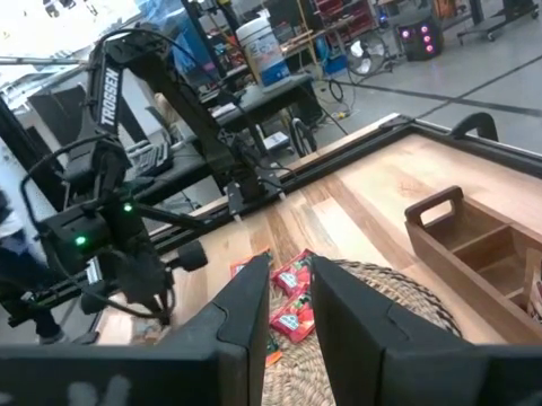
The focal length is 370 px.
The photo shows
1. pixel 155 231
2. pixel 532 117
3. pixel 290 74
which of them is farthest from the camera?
pixel 532 117

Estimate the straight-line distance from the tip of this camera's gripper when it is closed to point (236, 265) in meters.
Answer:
0.523

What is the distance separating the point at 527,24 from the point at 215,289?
4770 mm

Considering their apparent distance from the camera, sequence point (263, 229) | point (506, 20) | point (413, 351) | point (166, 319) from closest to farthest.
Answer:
point (413, 351)
point (166, 319)
point (263, 229)
point (506, 20)

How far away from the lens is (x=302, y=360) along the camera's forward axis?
387 millimetres

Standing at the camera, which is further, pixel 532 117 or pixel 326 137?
pixel 326 137

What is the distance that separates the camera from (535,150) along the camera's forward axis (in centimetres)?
202.3

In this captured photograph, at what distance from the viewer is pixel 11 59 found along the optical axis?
155.62 inches

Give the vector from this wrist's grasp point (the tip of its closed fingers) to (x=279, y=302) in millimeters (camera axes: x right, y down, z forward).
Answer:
(5, 113, 376)

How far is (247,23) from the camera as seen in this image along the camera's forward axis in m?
1.108

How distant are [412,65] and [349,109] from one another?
47.56 inches

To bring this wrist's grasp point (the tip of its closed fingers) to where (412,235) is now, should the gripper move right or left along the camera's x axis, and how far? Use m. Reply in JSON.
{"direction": "right", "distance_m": 0.160}

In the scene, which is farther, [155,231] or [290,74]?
[290,74]

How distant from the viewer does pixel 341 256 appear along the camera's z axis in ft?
1.713

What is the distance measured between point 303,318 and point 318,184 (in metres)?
0.383

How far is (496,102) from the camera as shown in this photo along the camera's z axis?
2737 mm

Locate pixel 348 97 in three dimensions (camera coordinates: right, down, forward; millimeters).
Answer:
(936, -1282, 4510)

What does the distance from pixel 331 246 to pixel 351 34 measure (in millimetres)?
4967

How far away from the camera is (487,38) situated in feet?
13.483

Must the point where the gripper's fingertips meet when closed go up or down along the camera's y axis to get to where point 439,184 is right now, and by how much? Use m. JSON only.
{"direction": "up", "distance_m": 0.048}

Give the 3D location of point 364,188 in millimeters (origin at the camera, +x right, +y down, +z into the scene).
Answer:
(166, -25, 667)

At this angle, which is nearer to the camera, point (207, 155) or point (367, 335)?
point (367, 335)

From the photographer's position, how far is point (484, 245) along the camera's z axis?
1.225ft

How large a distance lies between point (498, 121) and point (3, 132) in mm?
2729

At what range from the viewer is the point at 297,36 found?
15.944 feet

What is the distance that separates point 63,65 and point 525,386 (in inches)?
197.12

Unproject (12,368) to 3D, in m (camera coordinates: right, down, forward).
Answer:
(-0.025, 0.016, 0.035)
